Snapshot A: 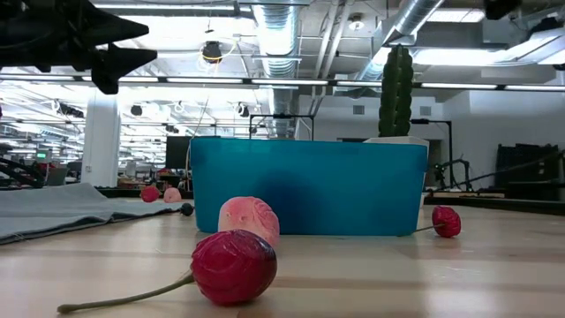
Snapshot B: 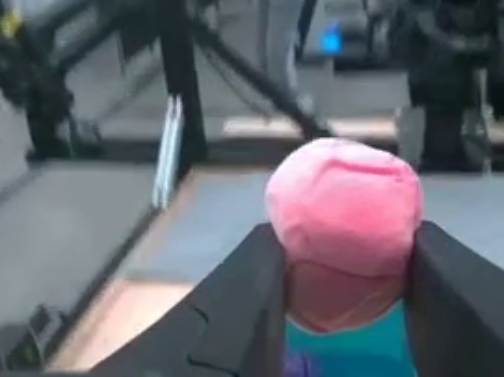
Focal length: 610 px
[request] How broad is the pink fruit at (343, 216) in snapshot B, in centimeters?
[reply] Probably around 2.3 centimeters.
